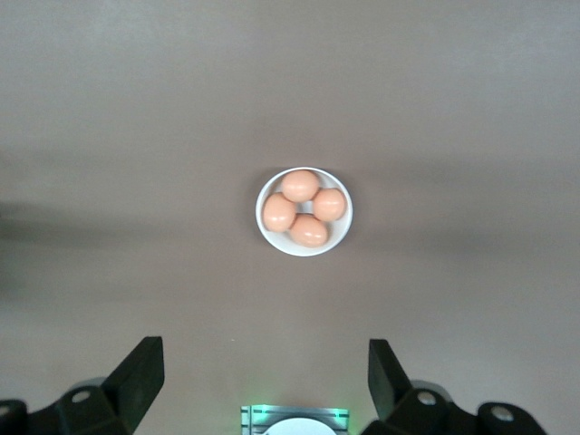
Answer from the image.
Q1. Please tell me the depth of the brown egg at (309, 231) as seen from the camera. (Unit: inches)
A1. Roughly 17.6 inches from the viewpoint.

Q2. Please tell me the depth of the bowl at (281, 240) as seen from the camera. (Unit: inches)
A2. Roughly 18.3 inches from the viewpoint.

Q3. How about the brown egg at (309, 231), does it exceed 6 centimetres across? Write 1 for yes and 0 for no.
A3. 0

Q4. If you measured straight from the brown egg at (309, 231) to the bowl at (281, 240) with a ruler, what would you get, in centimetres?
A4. About 4.3 centimetres apart.

